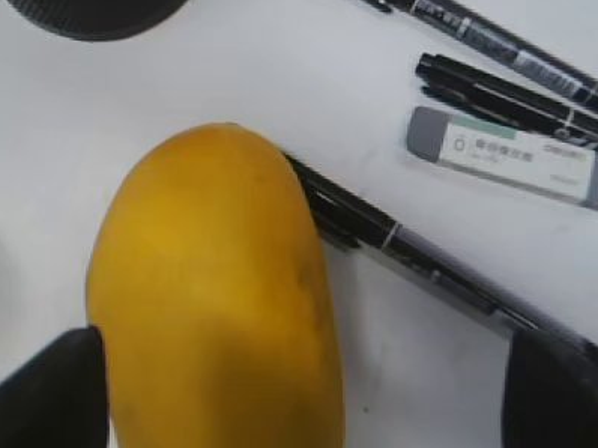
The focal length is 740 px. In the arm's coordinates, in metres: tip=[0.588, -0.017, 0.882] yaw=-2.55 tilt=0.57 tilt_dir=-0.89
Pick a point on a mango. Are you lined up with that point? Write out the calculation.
Mango: pixel (218, 348)
Spot straight below the gripper: (315, 370)
Error right in the image ≈ -0.019 m
Error up in the image ≈ 0.008 m
Image right, in the arm's axes = (cos(yaw), sin(yaw)) = (cos(-2.55), sin(-2.55)) = (-0.830, -0.558)
Image up, in the arm's axes = (-sin(yaw), cos(yaw)) = (0.558, -0.830)
Move = error right × image right + error up × image up = -0.019 × (-0.830, -0.558) + 0.008 × (0.558, -0.830) = (0.020, 0.004) m
Goal = tip + move = (0.588, -0.017) + (0.020, 0.004) = (0.608, -0.013) m
Distance to move = √(0.020² + 0.004²) = 0.02040 m
Lined up (within 0.02 m)? 0.02040 ≥ 0.02, so no
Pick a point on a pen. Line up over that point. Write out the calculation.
Pen: pixel (466, 286)
Spot straight below the gripper: (315, 370)
Error right in the image ≈ 0.046 m
Error up in the image ≈ 0.026 m
Image right, in the arm's axes = (cos(yaw), sin(yaw)) = (cos(-2.55), sin(-2.55)) = (-0.830, -0.558)
Image up, in the arm's axes = (-sin(yaw), cos(yaw)) = (0.558, -0.830)
Move = error right × image right + error up × image up = 0.046 × (-0.830, -0.558) + 0.026 × (0.558, -0.830) = (-0.024, -0.047) m
Goal = tip + move = (0.588, -0.017) + (-0.024, -0.047) = (0.564, -0.064) m
Distance to move = √((-0.024)² + (-0.047)²) = 0.053 m
Lined up already (within 0.02 m)? 0.053 ≥ 0.02, so no
